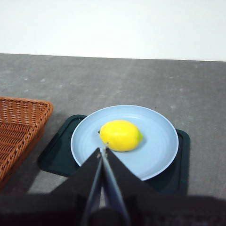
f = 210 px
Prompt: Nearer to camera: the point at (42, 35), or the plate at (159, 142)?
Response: the plate at (159, 142)

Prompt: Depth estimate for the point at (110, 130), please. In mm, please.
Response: 375 millimeters

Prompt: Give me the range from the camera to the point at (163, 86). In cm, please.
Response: 59.1 centimeters

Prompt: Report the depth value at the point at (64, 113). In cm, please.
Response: 52.0 centimeters

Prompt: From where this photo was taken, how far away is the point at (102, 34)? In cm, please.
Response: 74.1 centimeters

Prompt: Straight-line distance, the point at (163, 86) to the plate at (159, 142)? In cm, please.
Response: 22.9 centimeters

